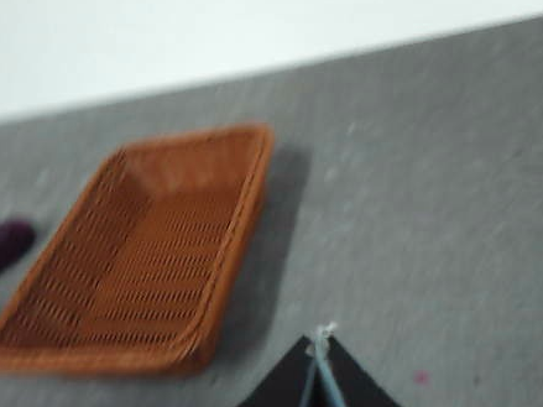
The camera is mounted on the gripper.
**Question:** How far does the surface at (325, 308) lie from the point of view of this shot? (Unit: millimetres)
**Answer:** 440 mm

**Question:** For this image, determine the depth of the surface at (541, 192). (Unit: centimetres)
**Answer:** 45.9 cm

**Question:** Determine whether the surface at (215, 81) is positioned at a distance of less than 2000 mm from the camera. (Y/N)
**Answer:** Y

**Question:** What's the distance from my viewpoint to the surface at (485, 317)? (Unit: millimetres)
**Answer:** 387 mm

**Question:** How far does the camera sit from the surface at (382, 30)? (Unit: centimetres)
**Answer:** 72.8 cm

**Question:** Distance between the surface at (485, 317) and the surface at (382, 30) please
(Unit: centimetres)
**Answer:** 45.8 cm

